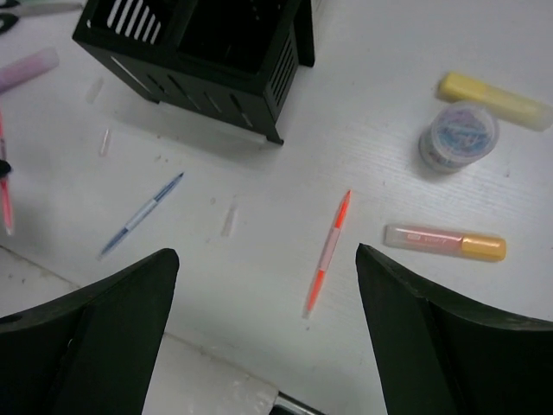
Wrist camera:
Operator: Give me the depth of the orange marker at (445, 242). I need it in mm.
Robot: 353 millimeters
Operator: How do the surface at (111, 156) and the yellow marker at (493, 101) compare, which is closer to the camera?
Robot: The yellow marker at (493, 101)
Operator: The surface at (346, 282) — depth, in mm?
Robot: 369 millimeters
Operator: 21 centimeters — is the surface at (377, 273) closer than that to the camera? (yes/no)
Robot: Yes
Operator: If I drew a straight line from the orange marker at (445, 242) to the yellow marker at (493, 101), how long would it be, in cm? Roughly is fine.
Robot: 16 centimeters
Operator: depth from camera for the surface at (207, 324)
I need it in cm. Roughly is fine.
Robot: 38 centimeters
